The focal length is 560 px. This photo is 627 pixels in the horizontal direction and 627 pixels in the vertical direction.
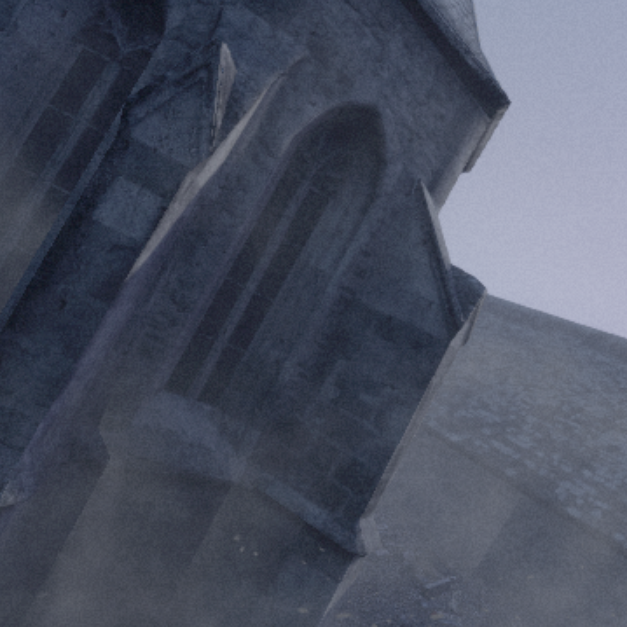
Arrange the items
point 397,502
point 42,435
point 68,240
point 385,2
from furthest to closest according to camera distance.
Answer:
point 397,502 → point 385,2 → point 42,435 → point 68,240

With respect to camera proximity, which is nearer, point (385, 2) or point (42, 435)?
point (42, 435)

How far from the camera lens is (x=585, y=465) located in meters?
14.3

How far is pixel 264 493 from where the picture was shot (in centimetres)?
623

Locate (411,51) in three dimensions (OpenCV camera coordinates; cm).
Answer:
(106, -278, 577)

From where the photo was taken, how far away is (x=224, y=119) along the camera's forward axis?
13.8ft

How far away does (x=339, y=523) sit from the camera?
5.90 metres

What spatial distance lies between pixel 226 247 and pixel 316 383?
2004 millimetres

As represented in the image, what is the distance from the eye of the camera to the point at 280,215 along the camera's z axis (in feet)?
20.0

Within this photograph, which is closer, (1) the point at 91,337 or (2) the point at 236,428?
(1) the point at 91,337

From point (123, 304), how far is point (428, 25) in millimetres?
4142

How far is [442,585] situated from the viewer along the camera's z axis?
11911 mm

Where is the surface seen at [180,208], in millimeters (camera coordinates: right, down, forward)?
(-971, -806, 4446)

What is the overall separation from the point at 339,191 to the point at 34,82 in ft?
9.94

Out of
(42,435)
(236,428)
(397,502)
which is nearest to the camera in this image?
(42,435)

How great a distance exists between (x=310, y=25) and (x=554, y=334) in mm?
19782

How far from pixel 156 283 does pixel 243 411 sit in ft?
6.15

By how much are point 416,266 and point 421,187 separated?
37.1 inches

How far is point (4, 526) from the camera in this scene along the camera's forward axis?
13.6 feet

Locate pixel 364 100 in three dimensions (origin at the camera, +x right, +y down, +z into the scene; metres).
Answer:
(0.55, -2.18, 5.64)

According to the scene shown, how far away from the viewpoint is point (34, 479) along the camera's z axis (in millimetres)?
4144

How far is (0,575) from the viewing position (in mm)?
4985

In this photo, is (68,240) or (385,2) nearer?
(68,240)
